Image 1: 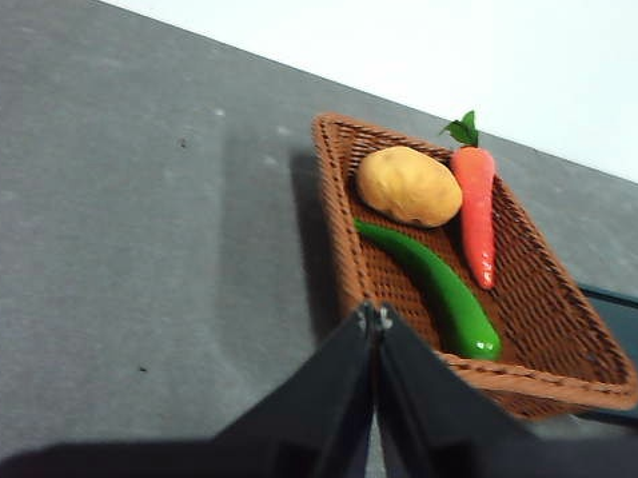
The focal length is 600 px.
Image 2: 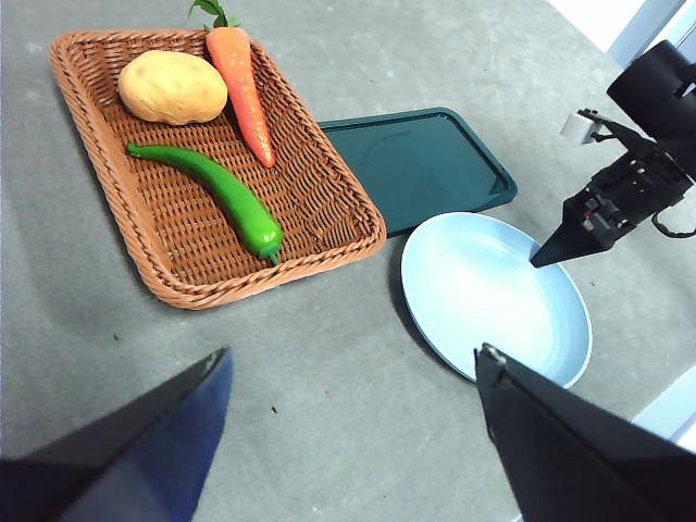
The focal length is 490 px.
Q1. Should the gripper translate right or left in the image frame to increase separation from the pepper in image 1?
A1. left

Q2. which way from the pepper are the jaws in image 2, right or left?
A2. right

